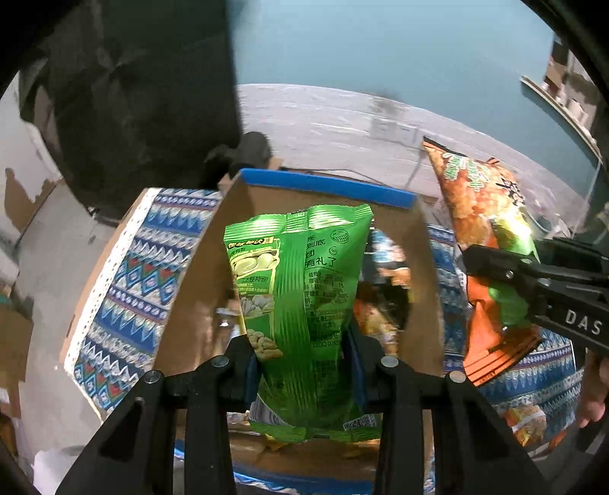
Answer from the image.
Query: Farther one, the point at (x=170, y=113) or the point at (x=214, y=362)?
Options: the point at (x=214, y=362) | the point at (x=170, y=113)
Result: the point at (x=170, y=113)
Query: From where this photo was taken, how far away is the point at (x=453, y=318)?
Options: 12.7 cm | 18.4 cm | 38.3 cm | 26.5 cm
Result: 26.5 cm
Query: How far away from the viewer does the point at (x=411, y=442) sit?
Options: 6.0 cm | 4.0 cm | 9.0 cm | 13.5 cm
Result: 4.0 cm
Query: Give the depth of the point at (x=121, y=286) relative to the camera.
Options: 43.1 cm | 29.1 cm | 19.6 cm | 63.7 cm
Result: 29.1 cm
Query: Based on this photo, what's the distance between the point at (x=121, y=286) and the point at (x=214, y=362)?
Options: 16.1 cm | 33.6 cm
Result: 33.6 cm
